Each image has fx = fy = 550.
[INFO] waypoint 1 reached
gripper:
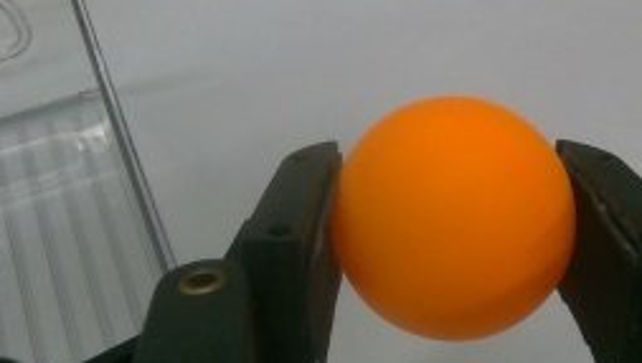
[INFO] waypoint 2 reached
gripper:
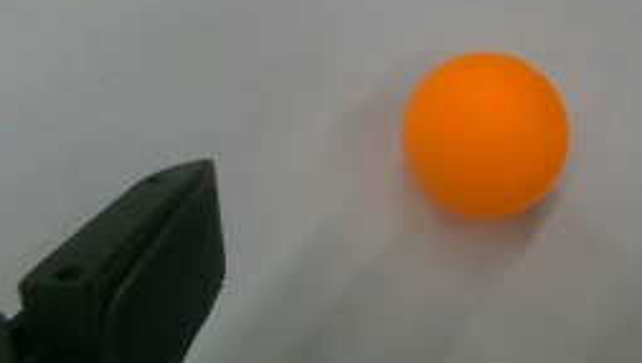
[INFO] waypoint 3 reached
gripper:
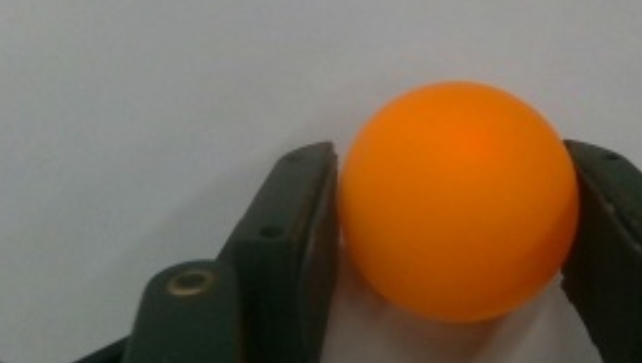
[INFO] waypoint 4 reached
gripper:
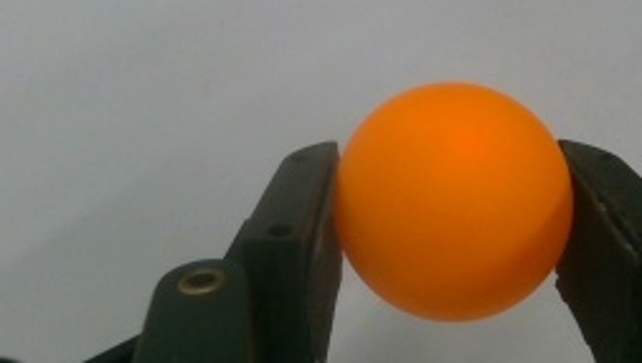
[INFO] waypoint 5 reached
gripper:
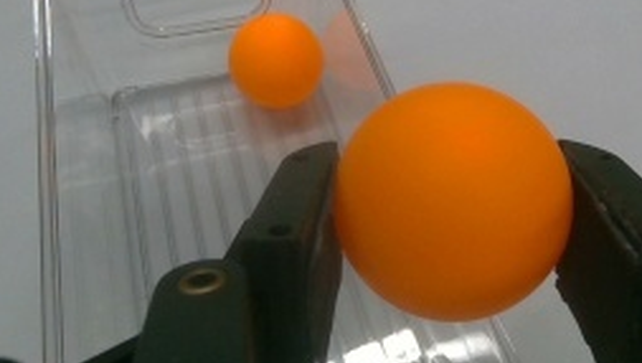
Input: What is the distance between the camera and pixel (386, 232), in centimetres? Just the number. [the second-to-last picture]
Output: 7.3
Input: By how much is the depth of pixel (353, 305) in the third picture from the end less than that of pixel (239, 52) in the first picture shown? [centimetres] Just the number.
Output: 16.1
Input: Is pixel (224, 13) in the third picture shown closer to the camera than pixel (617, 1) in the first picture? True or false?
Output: True
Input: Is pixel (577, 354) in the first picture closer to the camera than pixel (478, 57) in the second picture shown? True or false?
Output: False
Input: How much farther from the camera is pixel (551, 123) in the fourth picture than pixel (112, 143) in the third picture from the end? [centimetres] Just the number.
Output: 9.6
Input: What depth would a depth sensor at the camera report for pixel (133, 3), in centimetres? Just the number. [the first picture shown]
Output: 27.9
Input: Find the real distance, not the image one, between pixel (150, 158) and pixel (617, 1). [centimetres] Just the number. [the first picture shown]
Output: 27.0
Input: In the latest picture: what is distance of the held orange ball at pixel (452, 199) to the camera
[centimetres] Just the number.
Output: 7.2
